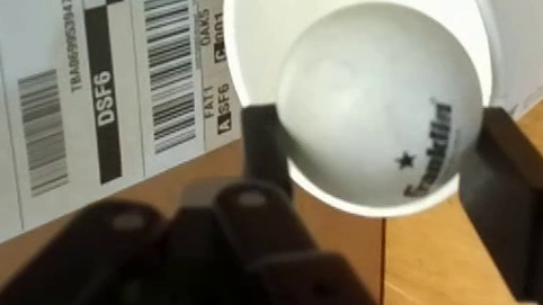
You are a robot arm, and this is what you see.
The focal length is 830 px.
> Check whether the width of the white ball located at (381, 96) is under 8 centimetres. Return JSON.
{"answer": true}
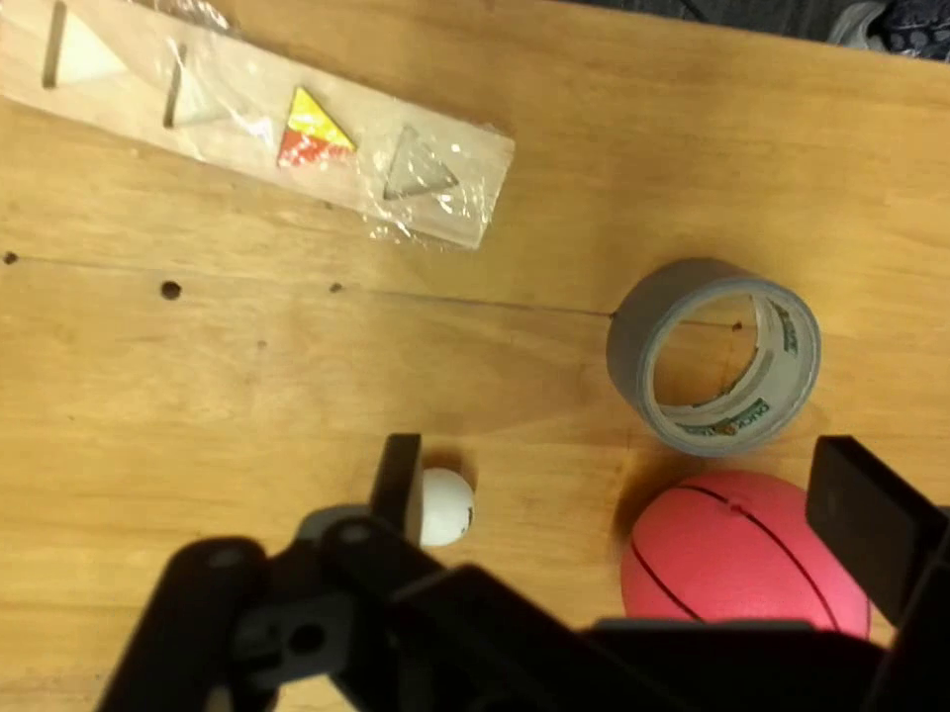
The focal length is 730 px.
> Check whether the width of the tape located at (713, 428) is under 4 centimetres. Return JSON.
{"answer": false}
